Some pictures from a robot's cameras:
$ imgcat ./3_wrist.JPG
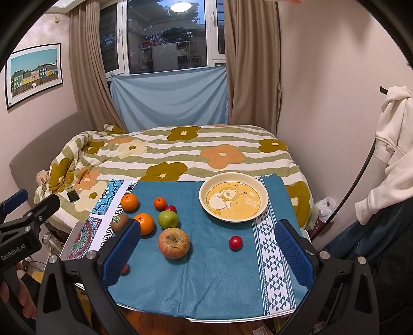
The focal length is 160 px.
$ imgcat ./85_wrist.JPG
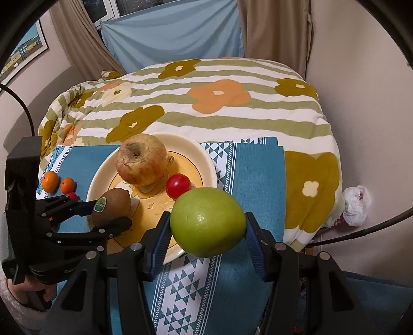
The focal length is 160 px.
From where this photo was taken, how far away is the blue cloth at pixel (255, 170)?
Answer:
8.3 in
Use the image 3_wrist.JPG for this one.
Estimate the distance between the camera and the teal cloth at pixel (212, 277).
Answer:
11.3 in
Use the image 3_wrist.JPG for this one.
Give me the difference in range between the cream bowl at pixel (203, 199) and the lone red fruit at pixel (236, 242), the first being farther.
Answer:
4.5 in
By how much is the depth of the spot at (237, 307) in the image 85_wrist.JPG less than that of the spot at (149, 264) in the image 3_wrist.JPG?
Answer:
7.2 in
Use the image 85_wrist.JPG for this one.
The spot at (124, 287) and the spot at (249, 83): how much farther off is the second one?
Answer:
24.2 in
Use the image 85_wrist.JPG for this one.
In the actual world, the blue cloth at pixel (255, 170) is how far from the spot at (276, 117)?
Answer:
16.3 in
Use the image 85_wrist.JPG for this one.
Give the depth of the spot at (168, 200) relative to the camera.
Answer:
8.2 in
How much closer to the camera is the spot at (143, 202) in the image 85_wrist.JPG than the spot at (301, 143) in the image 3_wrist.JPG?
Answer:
33.3 in
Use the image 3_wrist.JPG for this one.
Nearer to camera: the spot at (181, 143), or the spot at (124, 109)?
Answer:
the spot at (181, 143)
